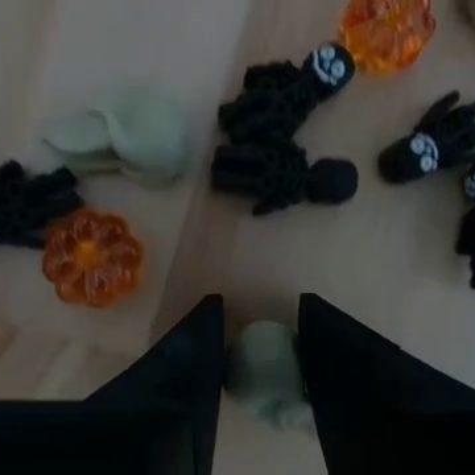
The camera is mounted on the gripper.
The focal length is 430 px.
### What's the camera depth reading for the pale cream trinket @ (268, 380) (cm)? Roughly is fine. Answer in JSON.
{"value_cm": 9}

